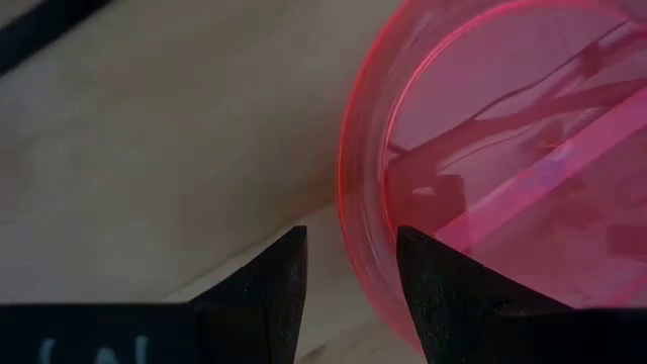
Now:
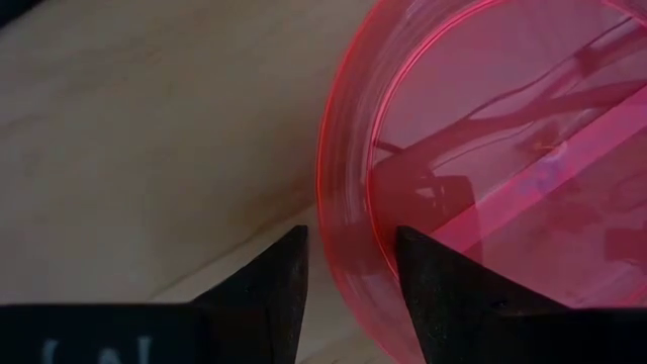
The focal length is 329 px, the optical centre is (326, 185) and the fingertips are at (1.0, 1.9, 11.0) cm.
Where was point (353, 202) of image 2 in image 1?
[369, 200]
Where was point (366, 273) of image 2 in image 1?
[379, 266]
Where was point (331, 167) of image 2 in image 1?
[349, 166]
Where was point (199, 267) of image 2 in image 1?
[223, 260]
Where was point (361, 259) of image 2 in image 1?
[378, 252]
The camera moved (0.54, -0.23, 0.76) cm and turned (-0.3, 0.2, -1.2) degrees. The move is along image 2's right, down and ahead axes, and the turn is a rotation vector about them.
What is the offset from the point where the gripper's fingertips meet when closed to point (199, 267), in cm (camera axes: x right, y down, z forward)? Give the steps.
In image 1: (223, 260)
Lens distortion: small
Without the rotation = (223, 260) rotated by (0.3, -0.2, 1.2) degrees = (220, 256)
Disparity in x = 220 - 199 = 21 px
Pixels from centre = 220 - 326 = -106 px
Depth = (focal length * move right - pixels from centre * move ahead) / disparity = (329 * 0.54 - (-106) * 0.76) / 21 = (177.66 - (-80.56)) / 21 = 258.22 / 21 = 12.3 cm
Right of the camera = (x - centre x) * depth / focal length = (199 - 326) * 12.3 / 329 = -4.7 cm
Down from the camera = (y - centre y) * depth / focal length = (267 - 185) * 12.3 / 329 = 3.1 cm
Offset = (right, down, depth) - fingertips = (-4.7, 3.1, 12.3) - (1.0, 1.9, 11.0) = (-5.7, 1.2, 1.3) cm
Between the fingers? no
